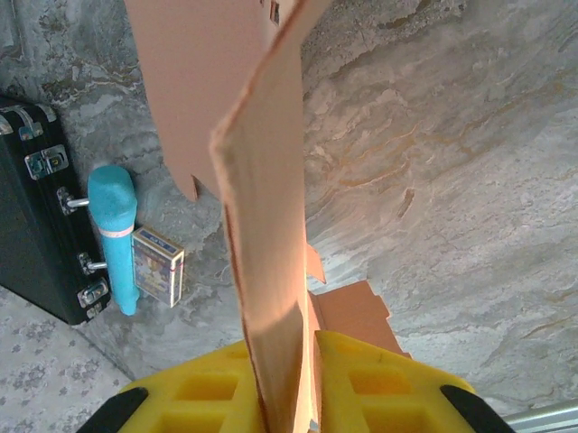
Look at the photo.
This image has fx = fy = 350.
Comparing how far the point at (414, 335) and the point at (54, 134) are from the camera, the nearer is the point at (414, 335).
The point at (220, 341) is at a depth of 451 millimetres.
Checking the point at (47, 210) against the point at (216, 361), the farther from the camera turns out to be the point at (47, 210).
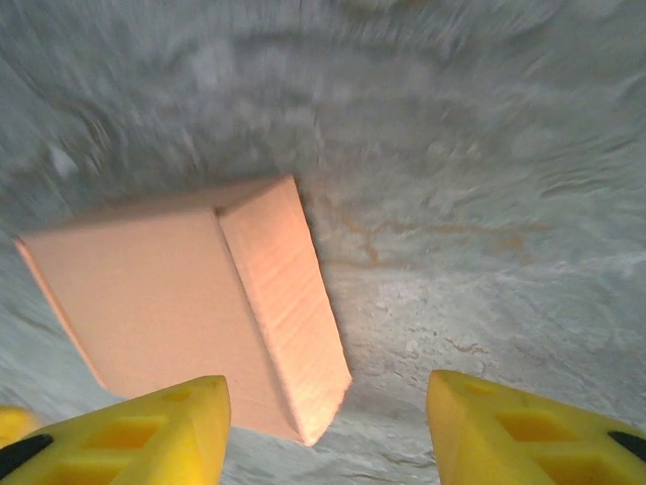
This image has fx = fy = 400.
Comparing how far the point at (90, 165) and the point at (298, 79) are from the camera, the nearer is the point at (298, 79).
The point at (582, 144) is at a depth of 110 millimetres.
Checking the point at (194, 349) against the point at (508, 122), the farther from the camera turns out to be the point at (194, 349).
